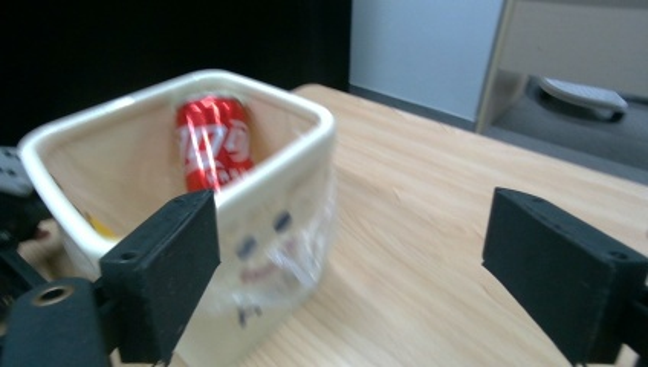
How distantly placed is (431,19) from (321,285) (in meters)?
1.434

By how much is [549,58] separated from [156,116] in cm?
144.4

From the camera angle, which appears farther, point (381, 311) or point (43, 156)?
point (381, 311)

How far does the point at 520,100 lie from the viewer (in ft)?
5.904

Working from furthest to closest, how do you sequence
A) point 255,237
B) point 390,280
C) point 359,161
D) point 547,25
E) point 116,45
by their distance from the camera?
point 547,25, point 116,45, point 359,161, point 390,280, point 255,237

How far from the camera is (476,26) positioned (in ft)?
4.323

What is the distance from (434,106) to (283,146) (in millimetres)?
1497

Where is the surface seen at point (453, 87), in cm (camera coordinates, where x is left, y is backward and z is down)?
(-58.9, -150.5, -43.2)

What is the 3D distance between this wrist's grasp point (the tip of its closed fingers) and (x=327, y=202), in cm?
11.6

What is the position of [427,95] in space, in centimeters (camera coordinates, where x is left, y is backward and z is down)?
(-49.9, -159.7, -42.1)

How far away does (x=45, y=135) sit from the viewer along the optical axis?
218 millimetres

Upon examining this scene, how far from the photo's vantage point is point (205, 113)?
0.238 m

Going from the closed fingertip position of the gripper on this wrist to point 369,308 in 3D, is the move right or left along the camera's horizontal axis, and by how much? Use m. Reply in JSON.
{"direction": "right", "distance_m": 0.029}

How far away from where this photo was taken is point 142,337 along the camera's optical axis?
64 millimetres

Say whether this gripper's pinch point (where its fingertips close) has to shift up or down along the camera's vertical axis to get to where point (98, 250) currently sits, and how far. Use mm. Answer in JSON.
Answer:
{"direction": "down", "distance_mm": 23}

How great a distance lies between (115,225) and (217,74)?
155mm

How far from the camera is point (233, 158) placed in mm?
237

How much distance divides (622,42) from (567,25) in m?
0.170

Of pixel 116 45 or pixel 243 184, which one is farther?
pixel 116 45

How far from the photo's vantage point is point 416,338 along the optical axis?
250 millimetres

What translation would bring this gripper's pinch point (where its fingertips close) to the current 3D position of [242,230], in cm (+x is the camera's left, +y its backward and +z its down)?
(5.3, -6.8, 1.9)

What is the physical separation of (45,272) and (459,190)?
42.5 cm

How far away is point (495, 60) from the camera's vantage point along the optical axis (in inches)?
52.93

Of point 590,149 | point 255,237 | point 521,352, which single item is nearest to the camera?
point 255,237

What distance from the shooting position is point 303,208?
21.4cm

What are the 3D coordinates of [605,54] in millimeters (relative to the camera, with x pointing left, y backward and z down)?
(-965, -1127, -440)

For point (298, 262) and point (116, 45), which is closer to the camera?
point (298, 262)
